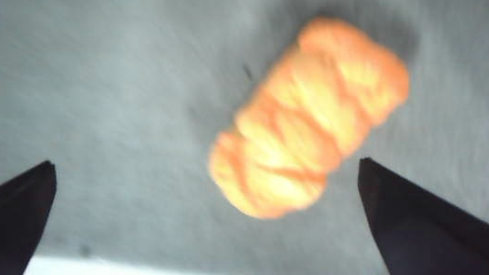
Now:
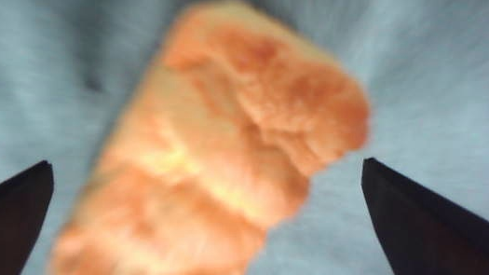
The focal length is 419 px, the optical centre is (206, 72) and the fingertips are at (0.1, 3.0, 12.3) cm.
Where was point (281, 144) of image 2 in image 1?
[358, 93]
